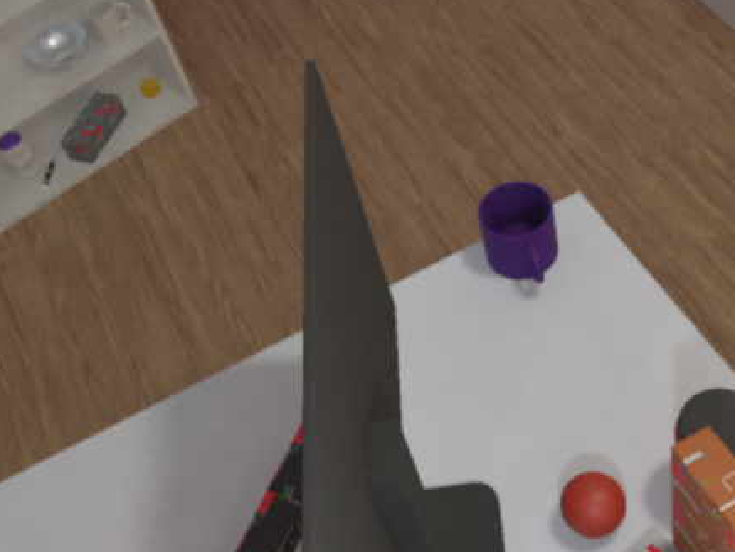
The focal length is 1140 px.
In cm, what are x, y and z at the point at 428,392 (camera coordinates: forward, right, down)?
(127.1, 6.8, 13.1)

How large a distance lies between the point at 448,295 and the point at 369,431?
1.469ft

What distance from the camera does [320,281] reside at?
2.730ft

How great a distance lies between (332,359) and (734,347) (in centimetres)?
166.1

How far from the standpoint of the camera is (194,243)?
2.809 meters

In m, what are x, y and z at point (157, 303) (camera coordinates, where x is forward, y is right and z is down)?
(2.711, -0.495, 0.066)

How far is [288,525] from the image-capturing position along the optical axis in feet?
3.822

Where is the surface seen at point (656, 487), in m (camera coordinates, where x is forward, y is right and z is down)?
(1.140, 0.293, 0.214)

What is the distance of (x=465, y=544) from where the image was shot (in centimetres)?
113.7

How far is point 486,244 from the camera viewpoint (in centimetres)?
132.5

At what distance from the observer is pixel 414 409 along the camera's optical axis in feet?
4.137

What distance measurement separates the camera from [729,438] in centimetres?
102.0

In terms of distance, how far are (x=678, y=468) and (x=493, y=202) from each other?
473mm

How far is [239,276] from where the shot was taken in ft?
8.885

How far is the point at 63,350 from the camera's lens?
2684 millimetres
